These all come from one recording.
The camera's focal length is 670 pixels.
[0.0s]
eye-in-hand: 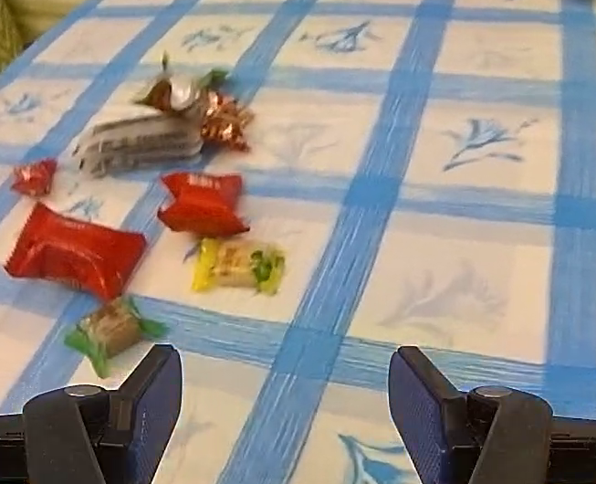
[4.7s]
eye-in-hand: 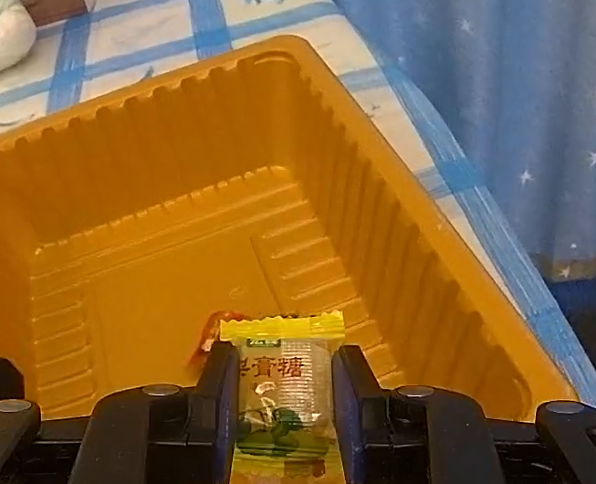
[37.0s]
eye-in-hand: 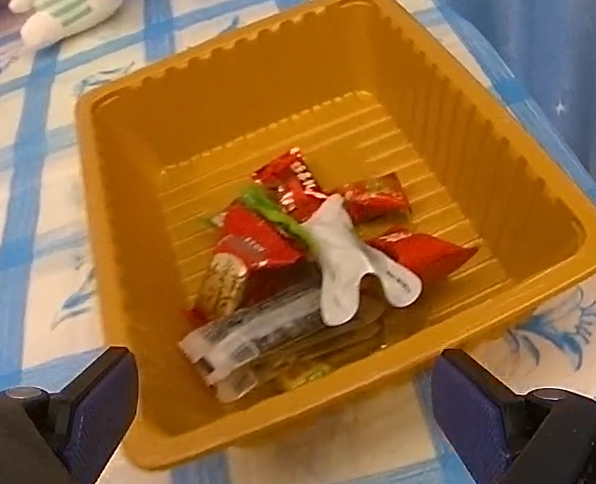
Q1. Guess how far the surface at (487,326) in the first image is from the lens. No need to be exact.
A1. The estimated depth of the surface at (487,326) in the first image from the camera is 12 inches.

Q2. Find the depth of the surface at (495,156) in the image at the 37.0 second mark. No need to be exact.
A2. The distance from the camera to the surface at (495,156) in the image at the 37.0 second mark is 13 inches.

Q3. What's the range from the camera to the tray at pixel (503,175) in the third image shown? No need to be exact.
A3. The tray at pixel (503,175) in the third image shown is at a depth of 13 inches.

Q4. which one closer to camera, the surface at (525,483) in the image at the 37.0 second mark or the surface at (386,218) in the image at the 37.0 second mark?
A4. In the depth comparison of the surface at (525,483) in the image at the 37.0 second mark and the surface at (386,218) in the image at the 37.0 second mark, the closer one is the surface at (525,483) in the image at the 37.0 second mark.

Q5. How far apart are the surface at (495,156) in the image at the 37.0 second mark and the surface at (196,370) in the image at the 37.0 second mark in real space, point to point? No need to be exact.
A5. distance from the surface at (495,156) in the image at the 37.0 second mark to the surface at (196,370) in the image at the 37.0 second mark is roughly 7 inches

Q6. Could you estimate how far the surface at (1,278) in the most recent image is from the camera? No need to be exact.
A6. The surface at (1,278) in the most recent image sits 17 inches from the camera.

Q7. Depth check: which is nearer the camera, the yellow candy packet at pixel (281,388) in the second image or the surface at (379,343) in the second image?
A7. Comparing how far the yellow candy packet at pixel (281,388) in the second image and the surface at (379,343) in the second image are from the camera, the nearer is the yellow candy packet at pixel (281,388) in the second image.

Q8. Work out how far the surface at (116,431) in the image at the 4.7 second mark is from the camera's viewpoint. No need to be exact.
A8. The distance between the lens and the surface at (116,431) in the image at the 4.7 second mark is 3 inches.

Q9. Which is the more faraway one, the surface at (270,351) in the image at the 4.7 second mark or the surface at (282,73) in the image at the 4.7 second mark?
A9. Of the surface at (270,351) in the image at the 4.7 second mark and the surface at (282,73) in the image at the 4.7 second mark, the more remote from the camera is the surface at (282,73) in the image at the 4.7 second mark.

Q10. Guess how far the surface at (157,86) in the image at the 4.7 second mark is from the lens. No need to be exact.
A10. The estimated depth of the surface at (157,86) in the image at the 4.7 second mark from the camera is 14 inches.

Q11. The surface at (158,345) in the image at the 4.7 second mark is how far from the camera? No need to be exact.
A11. The surface at (158,345) in the image at the 4.7 second mark sits 12 inches from the camera.

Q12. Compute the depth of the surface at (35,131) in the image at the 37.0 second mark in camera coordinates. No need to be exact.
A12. The surface at (35,131) in the image at the 37.0 second mark is at a depth of 21 inches.

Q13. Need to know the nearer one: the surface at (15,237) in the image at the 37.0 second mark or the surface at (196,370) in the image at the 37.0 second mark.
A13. The surface at (15,237) in the image at the 37.0 second mark and the surface at (196,370) in the image at the 37.0 second mark differ in depth, and the closer of them is the surface at (196,370) in the image at the 37.0 second mark.

